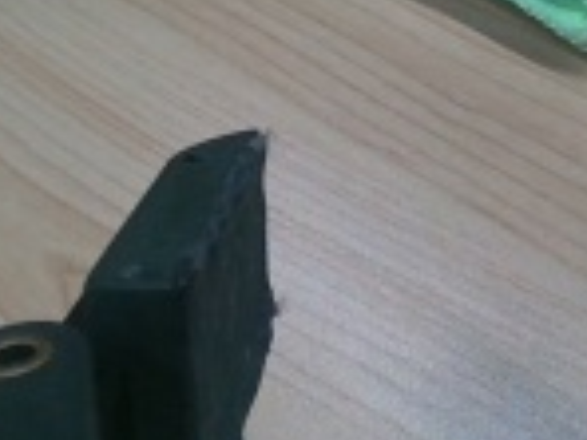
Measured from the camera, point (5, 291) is 0.166 m away.
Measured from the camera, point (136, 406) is 0.071 m away.
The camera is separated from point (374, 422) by 0.137 m.
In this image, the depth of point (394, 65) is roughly 0.184 m.
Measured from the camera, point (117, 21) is 0.209 m away.
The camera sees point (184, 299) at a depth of 0.068 m.
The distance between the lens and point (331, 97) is 0.181 m.
